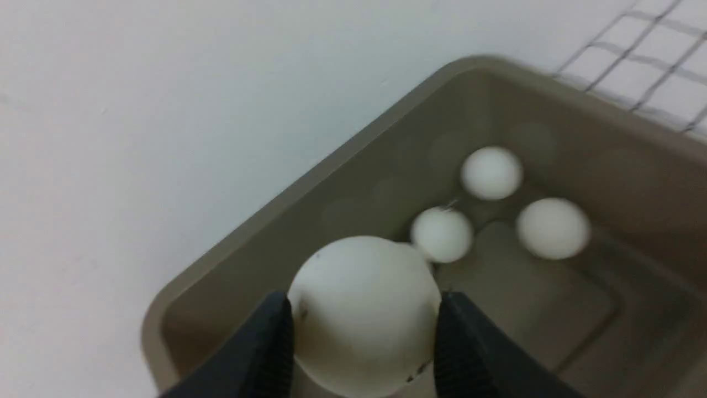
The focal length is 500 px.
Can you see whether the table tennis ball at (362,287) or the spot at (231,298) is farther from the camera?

spot at (231,298)

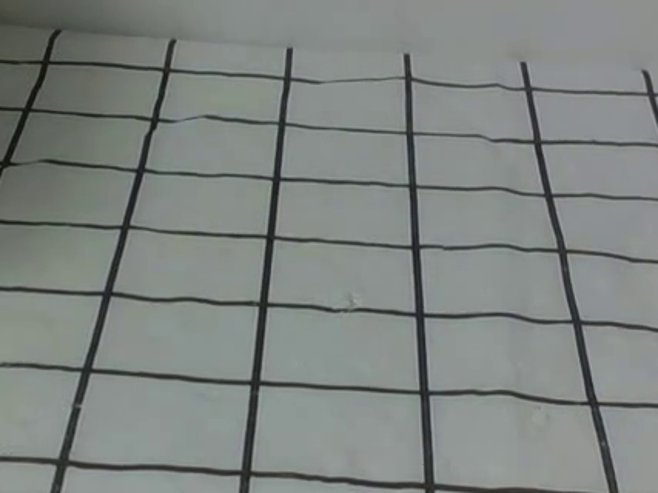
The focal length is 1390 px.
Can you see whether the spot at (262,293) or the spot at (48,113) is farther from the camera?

spot at (48,113)

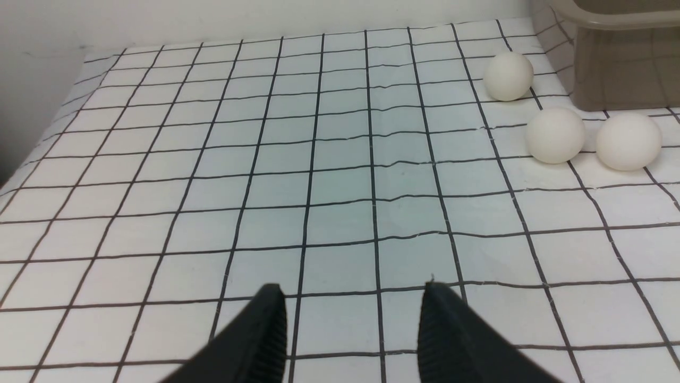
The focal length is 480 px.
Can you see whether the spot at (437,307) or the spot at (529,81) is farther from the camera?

spot at (529,81)

